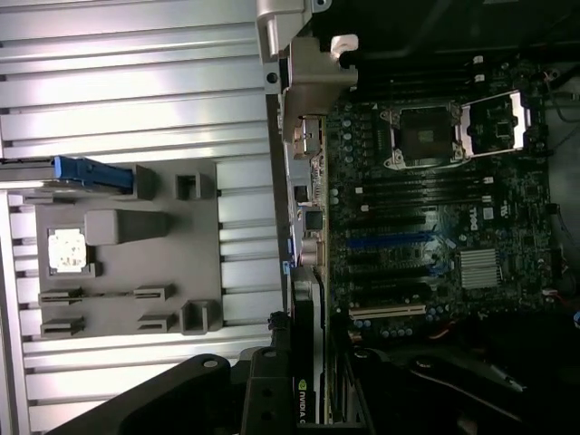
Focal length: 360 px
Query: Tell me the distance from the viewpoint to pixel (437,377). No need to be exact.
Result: 9 centimetres
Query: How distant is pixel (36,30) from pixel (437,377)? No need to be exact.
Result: 56 centimetres
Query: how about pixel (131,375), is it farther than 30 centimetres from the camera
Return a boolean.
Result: true
